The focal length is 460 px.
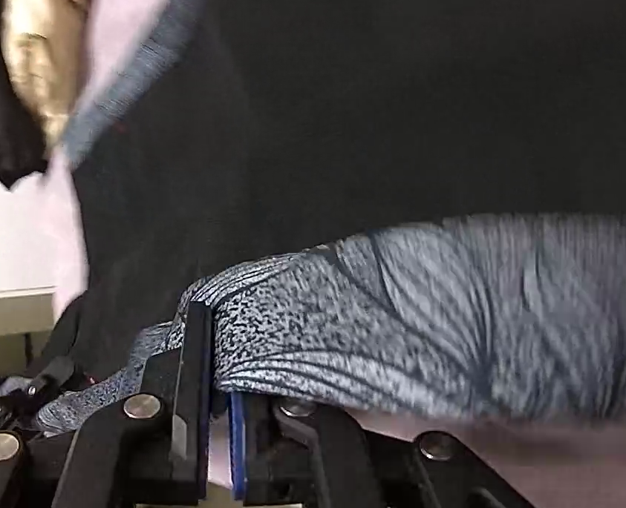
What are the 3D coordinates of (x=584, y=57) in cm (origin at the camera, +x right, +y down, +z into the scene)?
(9.2, -5.8, 12.0)

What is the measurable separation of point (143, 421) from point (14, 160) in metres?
0.51

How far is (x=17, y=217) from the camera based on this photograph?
3.811ft

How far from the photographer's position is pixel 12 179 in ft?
1.55

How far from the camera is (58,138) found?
1.447 feet

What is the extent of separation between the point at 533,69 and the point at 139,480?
0.16 m

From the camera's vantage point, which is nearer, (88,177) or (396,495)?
(396,495)

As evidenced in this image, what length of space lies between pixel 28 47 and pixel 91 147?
0.460 feet

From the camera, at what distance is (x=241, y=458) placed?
0.08 meters

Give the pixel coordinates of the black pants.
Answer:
[486, 30]

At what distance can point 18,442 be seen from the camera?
0.202 ft

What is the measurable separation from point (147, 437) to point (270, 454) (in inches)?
0.89

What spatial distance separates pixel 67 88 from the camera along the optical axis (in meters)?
0.40

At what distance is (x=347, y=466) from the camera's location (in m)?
0.07

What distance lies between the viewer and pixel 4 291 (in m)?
1.08

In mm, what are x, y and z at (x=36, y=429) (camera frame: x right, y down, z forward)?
(-147, 104, 209)
